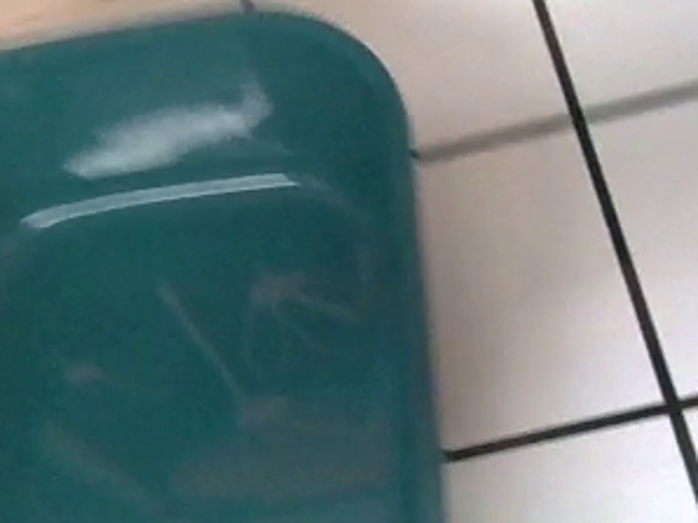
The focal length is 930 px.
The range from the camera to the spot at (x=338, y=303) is 28cm.
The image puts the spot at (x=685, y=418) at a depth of 25cm.
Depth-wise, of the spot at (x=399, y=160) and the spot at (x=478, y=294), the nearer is the spot at (x=399, y=160).
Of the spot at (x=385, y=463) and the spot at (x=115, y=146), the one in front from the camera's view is the spot at (x=385, y=463).
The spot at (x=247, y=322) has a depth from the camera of 28cm.
